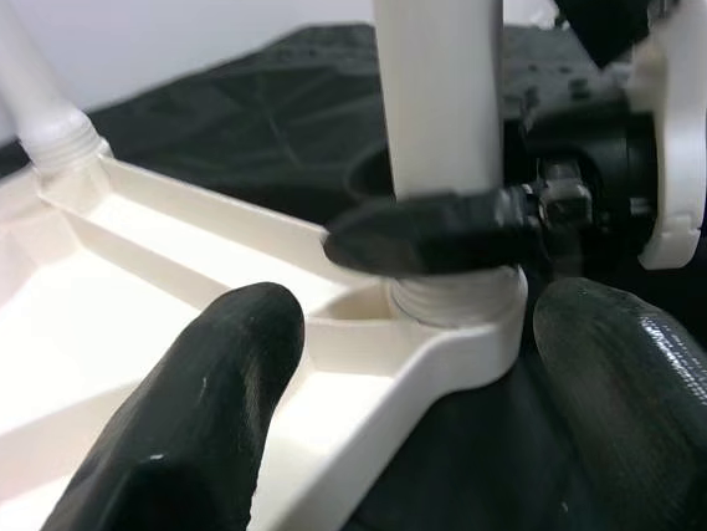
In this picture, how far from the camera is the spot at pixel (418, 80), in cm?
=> The spot at pixel (418, 80) sits about 14.0 cm away.
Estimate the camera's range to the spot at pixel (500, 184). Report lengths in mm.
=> Its depth is about 156 mm.
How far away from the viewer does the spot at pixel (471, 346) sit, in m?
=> It's about 0.174 m away.
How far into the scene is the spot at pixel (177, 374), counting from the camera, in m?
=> That's 0.066 m.
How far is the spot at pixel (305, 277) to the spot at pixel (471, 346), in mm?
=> I'd say 102 mm.
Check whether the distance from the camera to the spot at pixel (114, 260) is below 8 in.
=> nope
